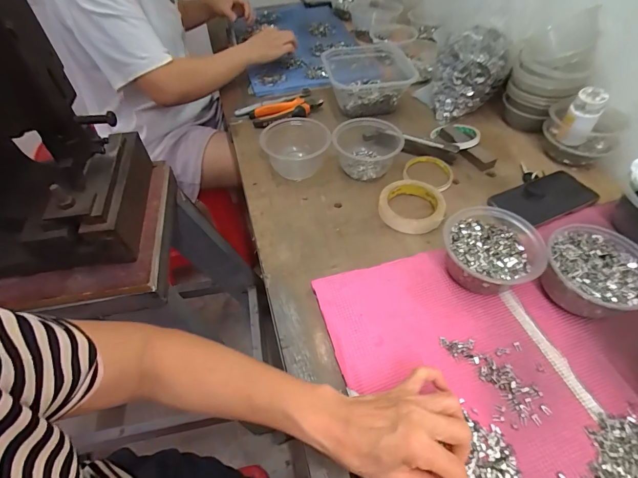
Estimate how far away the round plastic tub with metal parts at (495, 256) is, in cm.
44.7
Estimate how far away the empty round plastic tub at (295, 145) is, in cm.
61.2
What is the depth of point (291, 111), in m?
0.71
